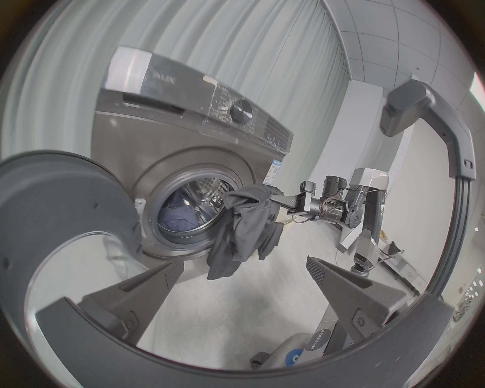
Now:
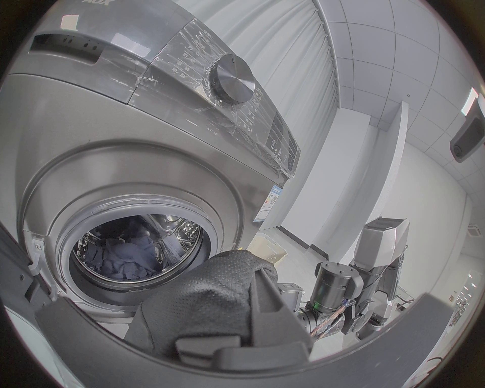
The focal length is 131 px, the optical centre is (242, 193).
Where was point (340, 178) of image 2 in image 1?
[353, 152]
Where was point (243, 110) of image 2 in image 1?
[248, 123]
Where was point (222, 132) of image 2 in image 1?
[239, 136]
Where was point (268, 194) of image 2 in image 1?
[270, 166]
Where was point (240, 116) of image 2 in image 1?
[247, 127]
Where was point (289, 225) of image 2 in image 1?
hidden
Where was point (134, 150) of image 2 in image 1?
[201, 149]
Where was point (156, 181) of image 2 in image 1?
[210, 162]
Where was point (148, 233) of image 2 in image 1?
[188, 203]
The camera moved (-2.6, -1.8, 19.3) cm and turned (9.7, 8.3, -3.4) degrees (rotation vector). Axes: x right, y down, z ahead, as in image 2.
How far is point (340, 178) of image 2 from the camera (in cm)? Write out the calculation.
Match in image 1: (353, 152)
Lens distortion: too large to triangulate
Depth: about 205.4 cm
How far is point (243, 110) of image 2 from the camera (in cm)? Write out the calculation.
Match in image 1: (248, 123)
Lens distortion: too large to triangulate
Depth: about 15.9 cm
